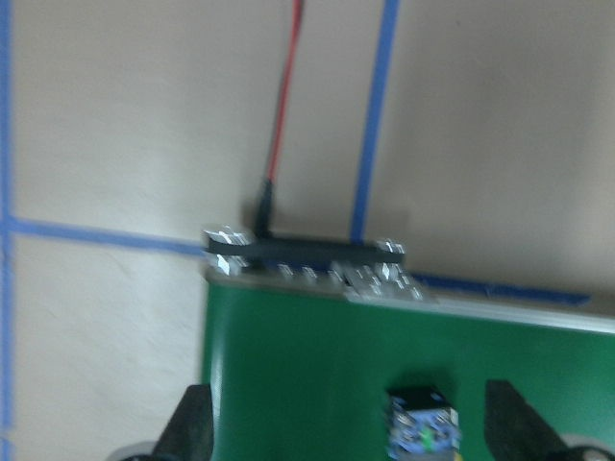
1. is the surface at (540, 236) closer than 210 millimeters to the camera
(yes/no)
no
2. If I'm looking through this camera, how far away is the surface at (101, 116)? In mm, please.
305
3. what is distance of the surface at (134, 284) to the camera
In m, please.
0.33
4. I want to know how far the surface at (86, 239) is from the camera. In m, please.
0.32
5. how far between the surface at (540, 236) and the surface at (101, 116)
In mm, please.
334
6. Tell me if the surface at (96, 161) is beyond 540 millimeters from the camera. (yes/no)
no
